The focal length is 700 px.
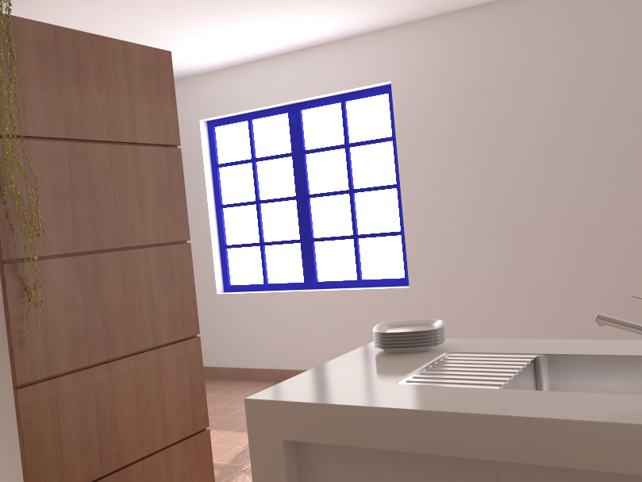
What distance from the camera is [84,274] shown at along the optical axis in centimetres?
247

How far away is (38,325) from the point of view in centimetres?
229

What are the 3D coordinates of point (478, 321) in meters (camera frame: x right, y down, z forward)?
(1.04, 0.54, 4.69)

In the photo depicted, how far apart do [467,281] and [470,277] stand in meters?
0.03

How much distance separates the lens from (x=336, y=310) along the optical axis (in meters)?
5.23

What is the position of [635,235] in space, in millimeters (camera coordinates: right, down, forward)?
(1840, -32, 4174)

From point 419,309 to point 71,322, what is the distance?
116 inches

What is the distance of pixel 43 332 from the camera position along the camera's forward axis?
230cm

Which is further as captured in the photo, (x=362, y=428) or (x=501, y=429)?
(x=362, y=428)

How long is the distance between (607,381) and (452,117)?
2.99 metres

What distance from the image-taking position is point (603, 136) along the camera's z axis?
13.9 ft

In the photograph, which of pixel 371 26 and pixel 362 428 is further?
pixel 371 26

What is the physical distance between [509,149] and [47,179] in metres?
3.04

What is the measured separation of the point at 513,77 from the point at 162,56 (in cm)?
245

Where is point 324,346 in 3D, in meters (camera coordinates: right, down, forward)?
(0.03, 0.80, 5.30)

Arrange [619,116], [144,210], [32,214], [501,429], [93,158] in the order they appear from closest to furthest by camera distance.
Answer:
[501,429], [32,214], [93,158], [144,210], [619,116]

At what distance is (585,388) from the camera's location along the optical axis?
197 centimetres

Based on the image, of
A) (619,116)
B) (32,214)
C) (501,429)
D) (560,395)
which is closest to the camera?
(501,429)

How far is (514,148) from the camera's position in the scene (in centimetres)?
449

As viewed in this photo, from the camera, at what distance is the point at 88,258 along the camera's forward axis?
2.49 metres

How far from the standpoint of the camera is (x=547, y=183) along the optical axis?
4.40m

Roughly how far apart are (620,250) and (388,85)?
190 cm

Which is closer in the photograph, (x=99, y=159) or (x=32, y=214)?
(x=32, y=214)
